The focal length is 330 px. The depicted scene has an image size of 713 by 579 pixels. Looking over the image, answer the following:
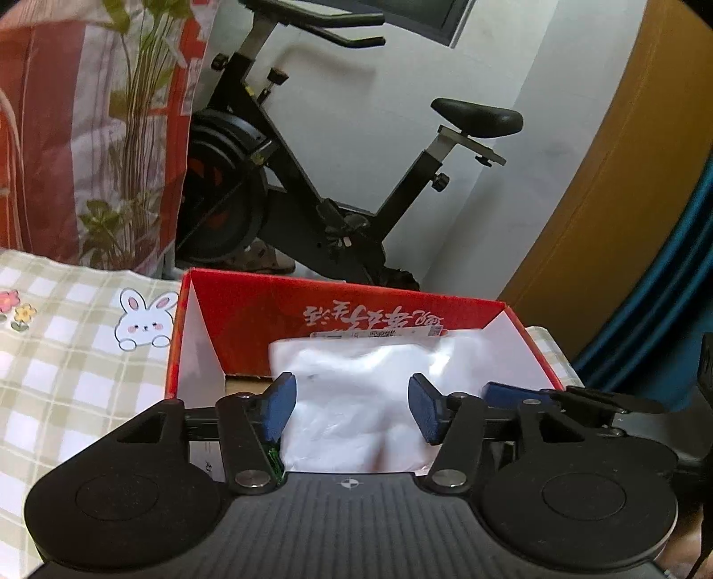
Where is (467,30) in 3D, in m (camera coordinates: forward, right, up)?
(0.780, 0.390, 0.913)

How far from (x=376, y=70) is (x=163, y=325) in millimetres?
1038

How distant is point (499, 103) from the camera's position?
0.922 m

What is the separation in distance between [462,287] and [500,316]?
2.483 feet

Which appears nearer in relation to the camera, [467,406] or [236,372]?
[467,406]

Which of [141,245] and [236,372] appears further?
[141,245]

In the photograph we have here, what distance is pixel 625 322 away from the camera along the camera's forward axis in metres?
0.621

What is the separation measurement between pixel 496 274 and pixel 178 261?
101.8 centimetres

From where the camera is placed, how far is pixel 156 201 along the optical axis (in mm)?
684

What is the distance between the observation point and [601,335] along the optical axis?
674 millimetres

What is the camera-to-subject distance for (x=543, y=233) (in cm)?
62.8

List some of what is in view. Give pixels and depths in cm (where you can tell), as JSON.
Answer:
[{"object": "white plastic pouch", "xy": [356, 414]}, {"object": "printed curtain", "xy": [67, 134]}, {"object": "teal curtain", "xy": [678, 289]}, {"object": "exercise bike", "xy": [311, 186], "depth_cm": 91.0}, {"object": "open red cardboard box", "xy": [311, 307], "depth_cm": 25.4}]

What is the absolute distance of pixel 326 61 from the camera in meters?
0.899

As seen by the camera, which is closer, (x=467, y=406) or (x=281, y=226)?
(x=467, y=406)

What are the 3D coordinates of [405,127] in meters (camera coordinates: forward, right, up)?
(1.024, 0.188, 0.605)

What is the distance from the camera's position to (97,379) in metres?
0.236

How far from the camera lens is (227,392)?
278 millimetres

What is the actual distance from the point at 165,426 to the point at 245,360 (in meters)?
0.205
